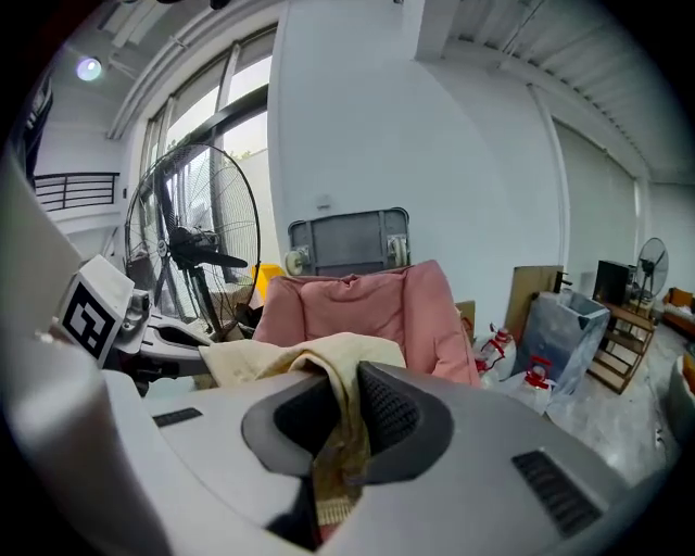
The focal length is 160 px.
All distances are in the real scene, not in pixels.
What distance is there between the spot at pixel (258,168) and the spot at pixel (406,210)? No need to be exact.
145 cm
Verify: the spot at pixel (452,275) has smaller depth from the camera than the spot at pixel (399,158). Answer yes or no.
no
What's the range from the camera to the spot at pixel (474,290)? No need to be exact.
103 cm
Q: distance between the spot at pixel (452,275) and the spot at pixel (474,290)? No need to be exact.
22 cm
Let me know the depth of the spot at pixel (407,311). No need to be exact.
53 cm
